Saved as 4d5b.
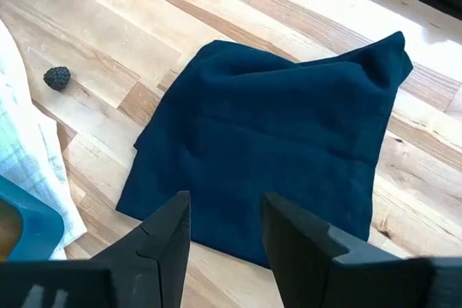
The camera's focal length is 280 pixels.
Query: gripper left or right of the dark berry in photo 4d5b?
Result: right
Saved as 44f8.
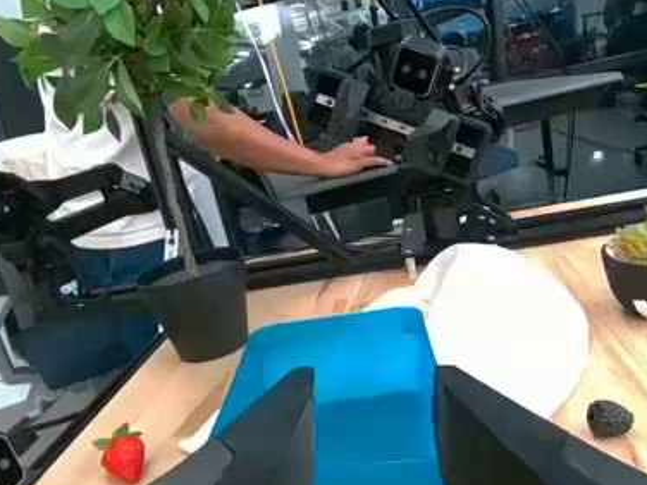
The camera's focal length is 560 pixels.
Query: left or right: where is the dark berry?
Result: right
